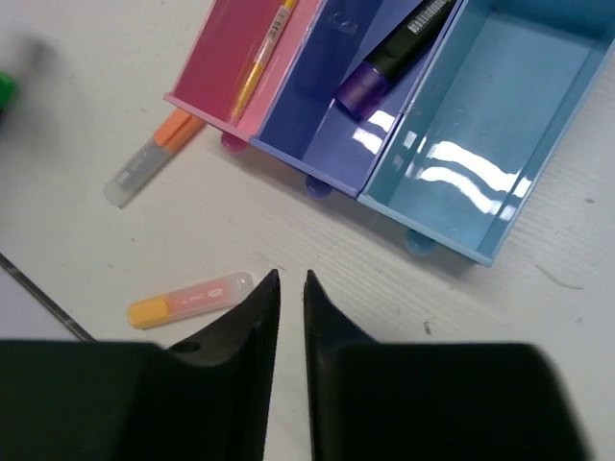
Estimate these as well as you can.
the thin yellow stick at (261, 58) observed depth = 300 millimetres.
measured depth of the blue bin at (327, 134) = 285 millimetres.
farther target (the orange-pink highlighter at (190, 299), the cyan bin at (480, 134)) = The orange-pink highlighter.
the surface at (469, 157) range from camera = 251 millimetres.
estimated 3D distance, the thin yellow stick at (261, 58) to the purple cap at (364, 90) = 95 millimetres.
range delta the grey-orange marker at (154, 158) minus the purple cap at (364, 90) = 66 millimetres.
